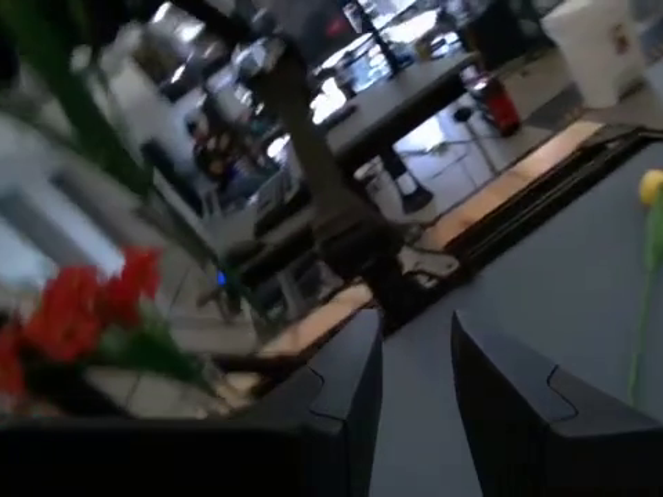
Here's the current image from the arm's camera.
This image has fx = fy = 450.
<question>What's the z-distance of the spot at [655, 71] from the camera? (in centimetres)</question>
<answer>244.1 cm or so.</answer>
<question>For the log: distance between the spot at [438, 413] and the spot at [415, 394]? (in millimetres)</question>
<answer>Close to 41 mm.</answer>
